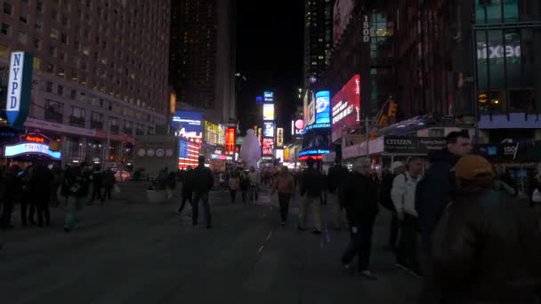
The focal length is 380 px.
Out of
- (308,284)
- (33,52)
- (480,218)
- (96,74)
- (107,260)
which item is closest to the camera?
(480,218)

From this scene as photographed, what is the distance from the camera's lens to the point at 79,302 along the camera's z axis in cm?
448

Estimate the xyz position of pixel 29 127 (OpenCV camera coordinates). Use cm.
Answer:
(-2787, -283, 4447)

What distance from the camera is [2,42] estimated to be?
1710 inches

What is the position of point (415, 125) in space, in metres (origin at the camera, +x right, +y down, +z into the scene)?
(9.81, -1.77, 25.89)

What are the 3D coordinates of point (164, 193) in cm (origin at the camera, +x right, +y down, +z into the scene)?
(-517, 201, 1866)

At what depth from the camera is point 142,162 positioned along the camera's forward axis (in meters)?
35.8

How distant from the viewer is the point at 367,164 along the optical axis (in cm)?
607

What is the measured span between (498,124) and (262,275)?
2483 cm

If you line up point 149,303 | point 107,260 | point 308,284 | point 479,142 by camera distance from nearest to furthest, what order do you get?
point 149,303 → point 308,284 → point 107,260 → point 479,142

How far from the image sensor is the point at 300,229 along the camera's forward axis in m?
10.2

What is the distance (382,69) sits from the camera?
43969mm

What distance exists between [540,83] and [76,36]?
57.8 m

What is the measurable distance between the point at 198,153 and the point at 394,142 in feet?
115

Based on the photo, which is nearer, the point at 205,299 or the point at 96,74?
the point at 205,299

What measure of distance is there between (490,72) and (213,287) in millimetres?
27162

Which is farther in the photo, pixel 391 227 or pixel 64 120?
pixel 64 120

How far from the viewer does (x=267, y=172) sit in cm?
4450

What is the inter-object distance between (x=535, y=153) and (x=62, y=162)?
51333mm

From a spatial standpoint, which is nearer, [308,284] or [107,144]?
[308,284]

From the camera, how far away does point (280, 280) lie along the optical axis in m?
5.50

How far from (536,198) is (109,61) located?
218ft

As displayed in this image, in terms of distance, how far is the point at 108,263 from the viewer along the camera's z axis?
6352 mm
